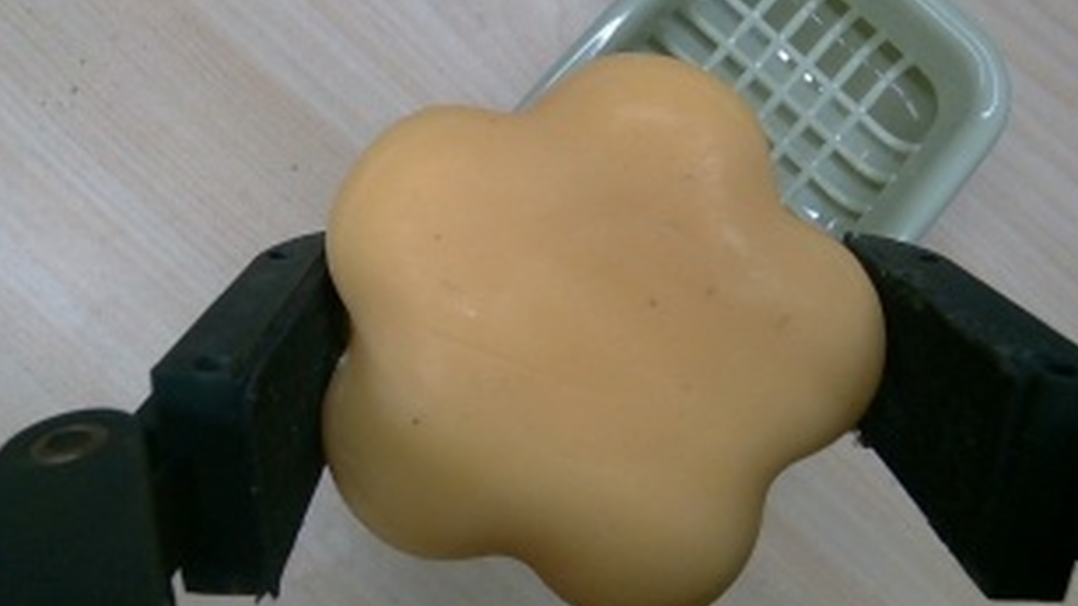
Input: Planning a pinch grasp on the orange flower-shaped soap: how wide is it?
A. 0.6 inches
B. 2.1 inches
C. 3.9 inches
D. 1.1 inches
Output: B
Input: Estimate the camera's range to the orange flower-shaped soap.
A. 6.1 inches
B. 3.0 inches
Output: B
